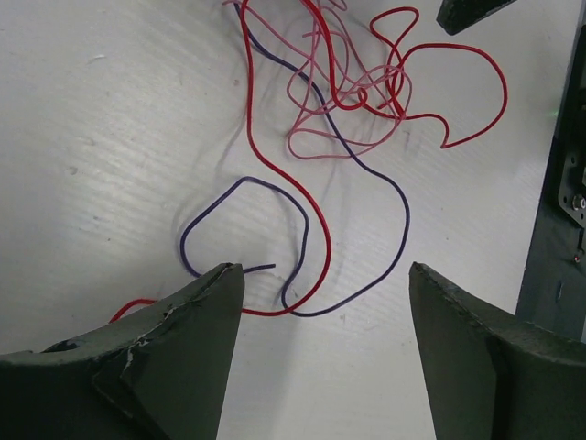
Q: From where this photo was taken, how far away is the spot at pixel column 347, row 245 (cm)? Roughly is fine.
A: around 22 cm
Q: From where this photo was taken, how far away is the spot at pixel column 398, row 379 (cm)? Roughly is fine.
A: around 24 cm
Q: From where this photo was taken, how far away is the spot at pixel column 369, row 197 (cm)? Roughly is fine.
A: around 23 cm
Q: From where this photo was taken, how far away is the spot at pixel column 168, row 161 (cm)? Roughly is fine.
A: around 17 cm
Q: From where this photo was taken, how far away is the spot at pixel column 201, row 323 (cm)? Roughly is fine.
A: around 10 cm
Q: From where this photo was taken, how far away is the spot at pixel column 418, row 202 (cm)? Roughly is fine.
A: around 25 cm
